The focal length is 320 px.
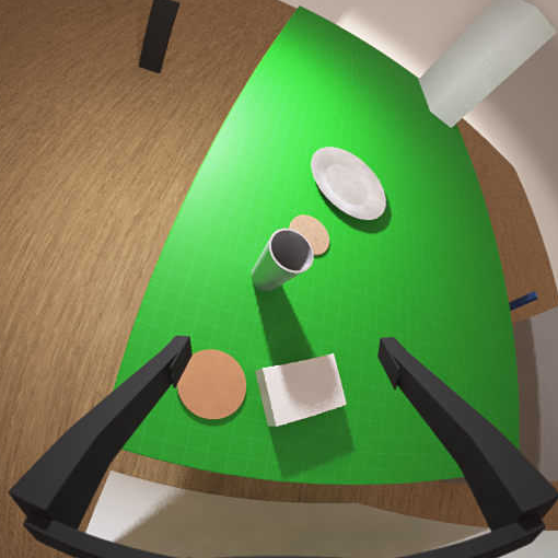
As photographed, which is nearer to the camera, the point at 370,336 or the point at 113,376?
the point at 370,336

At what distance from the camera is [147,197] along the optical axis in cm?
132.4

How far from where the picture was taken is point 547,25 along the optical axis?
25.92 inches

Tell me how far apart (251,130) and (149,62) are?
5.256ft

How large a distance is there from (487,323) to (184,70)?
2211 mm

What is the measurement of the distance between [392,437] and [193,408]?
1.157 ft

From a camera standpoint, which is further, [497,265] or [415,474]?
[497,265]

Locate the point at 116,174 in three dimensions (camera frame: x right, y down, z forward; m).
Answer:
(-0.760, -0.479, 1.296)

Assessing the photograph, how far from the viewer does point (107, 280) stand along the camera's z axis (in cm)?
112.0

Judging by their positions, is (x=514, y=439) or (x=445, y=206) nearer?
(x=514, y=439)

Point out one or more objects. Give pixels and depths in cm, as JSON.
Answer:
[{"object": "coaster", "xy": [212, 384], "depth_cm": 41.4}, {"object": "plate", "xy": [348, 183], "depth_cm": 70.5}, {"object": "box", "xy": [300, 390], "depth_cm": 43.5}, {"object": "cup", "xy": [287, 255], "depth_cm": 49.3}]

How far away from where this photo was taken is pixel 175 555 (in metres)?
0.390

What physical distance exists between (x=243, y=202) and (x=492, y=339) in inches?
29.92

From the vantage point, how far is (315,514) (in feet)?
2.933

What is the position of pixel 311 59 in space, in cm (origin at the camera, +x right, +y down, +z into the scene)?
(10.8, -77.3, 93.4)

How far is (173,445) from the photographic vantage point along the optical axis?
0.362m

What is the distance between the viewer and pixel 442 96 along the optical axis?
3.839 feet

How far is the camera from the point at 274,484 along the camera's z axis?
42.37 inches
